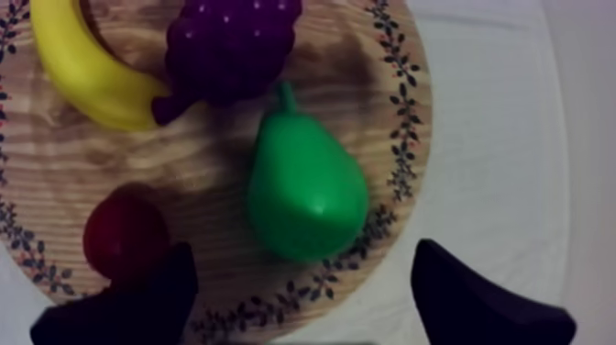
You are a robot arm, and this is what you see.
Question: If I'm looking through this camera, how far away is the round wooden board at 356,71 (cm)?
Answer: roughly 21.8 centimeters

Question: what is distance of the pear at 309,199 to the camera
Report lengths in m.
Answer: roughly 0.161 meters

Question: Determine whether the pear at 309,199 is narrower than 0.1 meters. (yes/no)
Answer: yes

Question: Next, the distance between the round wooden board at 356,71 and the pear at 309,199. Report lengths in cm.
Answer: roughly 9.9 centimeters

